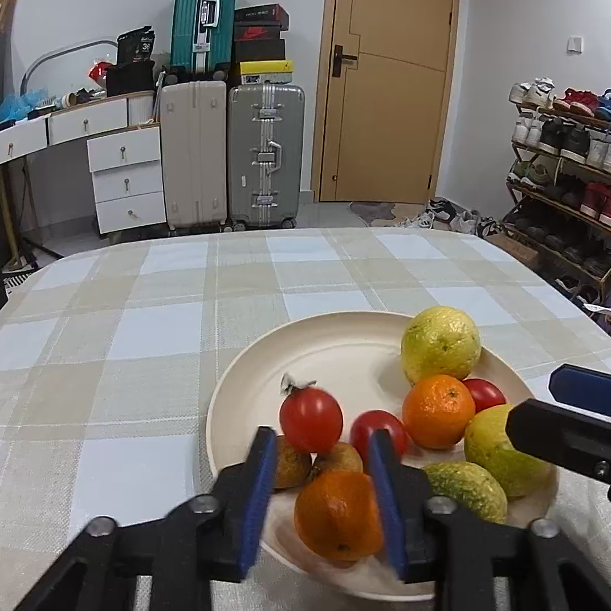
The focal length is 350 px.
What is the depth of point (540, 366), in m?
0.32
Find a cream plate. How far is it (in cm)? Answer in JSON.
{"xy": [352, 350], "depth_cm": 30.3}
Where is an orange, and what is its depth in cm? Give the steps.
Location: (438, 410)
Edges: (418, 444), (455, 378)
Size in pixels = sqrt((455 - 418)**2 + (444 - 378)**2) = 76 px
Real size ~ 5.0 cm
Depth = focal length * real size / size in pixels = 350 * 5.0 / 76 = 23.0 cm
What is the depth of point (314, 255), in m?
0.48
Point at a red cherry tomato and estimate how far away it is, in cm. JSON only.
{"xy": [358, 438], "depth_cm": 20.4}
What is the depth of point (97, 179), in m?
1.50
